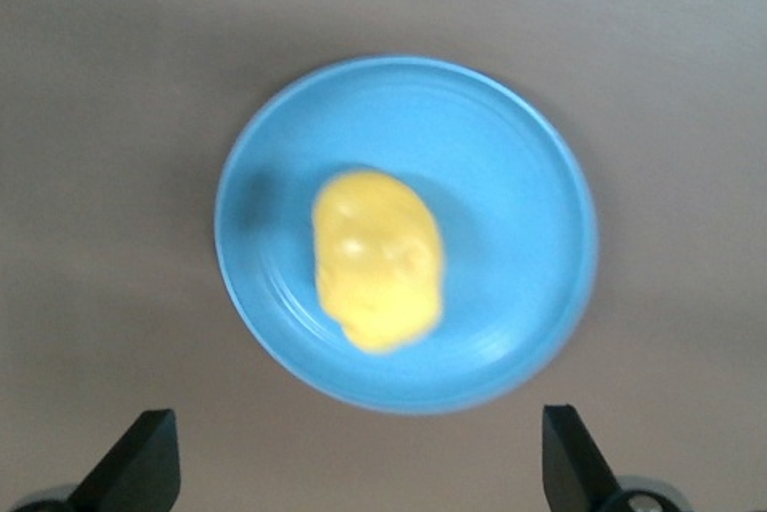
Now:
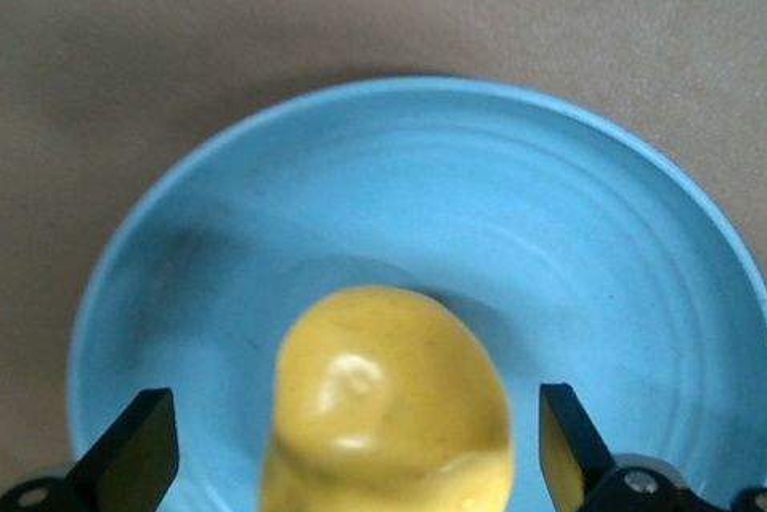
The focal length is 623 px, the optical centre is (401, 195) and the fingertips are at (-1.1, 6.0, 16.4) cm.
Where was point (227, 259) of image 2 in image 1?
[284, 180]
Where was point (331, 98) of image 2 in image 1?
[315, 81]
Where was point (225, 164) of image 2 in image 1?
[270, 128]
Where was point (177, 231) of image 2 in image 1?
[255, 170]
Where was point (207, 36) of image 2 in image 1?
[244, 61]
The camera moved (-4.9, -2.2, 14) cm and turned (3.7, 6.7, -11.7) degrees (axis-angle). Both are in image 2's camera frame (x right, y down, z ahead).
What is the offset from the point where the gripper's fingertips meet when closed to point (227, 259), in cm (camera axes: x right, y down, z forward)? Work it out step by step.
Same point in image 1: (284, 180)
Lens distortion: small
Without the rotation = (284, 180) rotated by (-3.7, -6.7, 11.7) degrees = (209, 189)
Disparity in y = 189 − 259 = -70 px
Pixels from centre = 189 − 195 = -6 px
Depth = (focal length × move down − pixels from centre × move ahead) / disparity = (623 × (-2.2) − (-6) × 14) / (-70) = (-1370.6 − (-84)) / (-70) = -1286.6 / (-70) = 18.4 cm
Right of the camera = (x − centre x) × depth / focal length = (227 − 401) × 18.4 / 623 = -5.1 cm
Down from the camera = (y − centre y) × depth / focal length = (259 − 195) × 18.4 / 623 = 1.9 cm
Offset = (right, down, depth) − fingertips = (-5.1, 1.9, 18.4) − (-1.1, 6.0, 16.4) = (-4.0, -4.1, 2.0) cm
Between the fingers? no
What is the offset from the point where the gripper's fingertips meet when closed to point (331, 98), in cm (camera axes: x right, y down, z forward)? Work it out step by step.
Same point in image 1: (315, 81)
Lens distortion: small
Without the rotation = (315, 81) rotated by (-3.7, -6.7, 11.7) degrees = (262, 97)
Disparity in x = 262 − 331 = -69 px
Pixels from centre = 262 − 401 = -139 px
Depth = (focal length × move right − pixels from centre × move ahead) / disparity = (623 × (-4.9) − (-139) × 14) / (-69) = (-3052.7 − (-1946)) / (-69) = -1106.7 / (-69) = 16.0 cm
Right of the camera = (x − centre x) × depth / focal length = (331 − 401) × 16.0 / 623 = -1.8 cm
Down from the camera = (y − centre y) × depth / focal length = (98 − 195) × 16.0 / 623 = -2.5 cm
Offset = (right, down, depth) − fingertips = (-1.8, -2.5, 16.0) − (-1.1, 6.0, 16.4) = (-0.7, -8.5, -0.4) cm
Between the fingers? no
